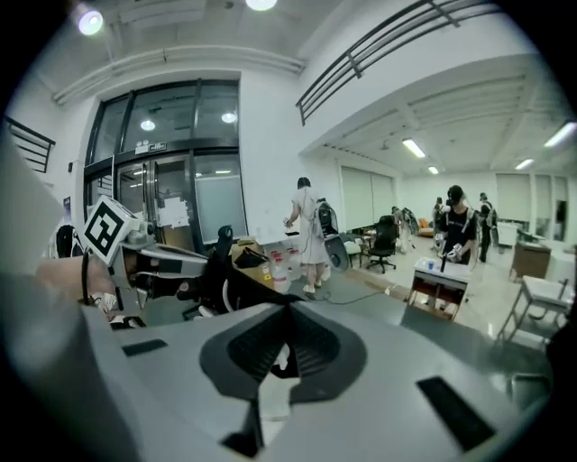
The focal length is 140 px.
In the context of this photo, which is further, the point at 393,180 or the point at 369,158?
the point at 393,180

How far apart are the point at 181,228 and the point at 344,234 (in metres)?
3.47

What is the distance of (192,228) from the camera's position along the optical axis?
2.17m

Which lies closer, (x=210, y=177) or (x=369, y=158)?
(x=210, y=177)

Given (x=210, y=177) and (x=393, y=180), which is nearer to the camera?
(x=210, y=177)

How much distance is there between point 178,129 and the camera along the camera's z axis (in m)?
1.76

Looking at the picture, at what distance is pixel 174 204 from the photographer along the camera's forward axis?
1.98m

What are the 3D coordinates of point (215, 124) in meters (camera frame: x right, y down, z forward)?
(-1.475, -2.160, 2.060)

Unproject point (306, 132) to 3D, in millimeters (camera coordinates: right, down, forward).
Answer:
(326, -1901, 2205)

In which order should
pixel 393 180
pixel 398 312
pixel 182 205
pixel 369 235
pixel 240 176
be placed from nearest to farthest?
pixel 398 312 < pixel 182 205 < pixel 240 176 < pixel 369 235 < pixel 393 180

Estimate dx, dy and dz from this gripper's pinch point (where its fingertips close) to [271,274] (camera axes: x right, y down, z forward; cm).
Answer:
(-24.1, 52.5, 173.0)

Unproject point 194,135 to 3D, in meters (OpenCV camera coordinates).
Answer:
(-1.788, -1.829, 1.914)

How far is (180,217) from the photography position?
2.05 meters

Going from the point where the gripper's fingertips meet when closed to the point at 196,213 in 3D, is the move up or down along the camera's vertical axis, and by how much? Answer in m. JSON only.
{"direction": "up", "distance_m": 0.411}

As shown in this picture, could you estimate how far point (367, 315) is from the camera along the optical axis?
121.4cm

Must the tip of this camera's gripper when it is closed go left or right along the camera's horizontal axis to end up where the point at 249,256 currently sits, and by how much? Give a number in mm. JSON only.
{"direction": "left", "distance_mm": 556}

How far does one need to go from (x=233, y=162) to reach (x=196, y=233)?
60.04 inches

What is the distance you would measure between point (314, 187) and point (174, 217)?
281.3cm

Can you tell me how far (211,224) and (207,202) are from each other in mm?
411

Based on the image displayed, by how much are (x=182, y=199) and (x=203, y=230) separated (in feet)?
2.23

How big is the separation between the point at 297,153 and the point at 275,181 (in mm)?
819

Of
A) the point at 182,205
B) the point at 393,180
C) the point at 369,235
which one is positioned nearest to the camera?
the point at 182,205

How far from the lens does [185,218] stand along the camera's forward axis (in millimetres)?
2091

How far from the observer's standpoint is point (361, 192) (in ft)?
12.25

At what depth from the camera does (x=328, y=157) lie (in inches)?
115.81

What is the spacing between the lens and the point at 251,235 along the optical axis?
2394mm

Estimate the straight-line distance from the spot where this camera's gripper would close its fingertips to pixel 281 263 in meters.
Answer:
1.83
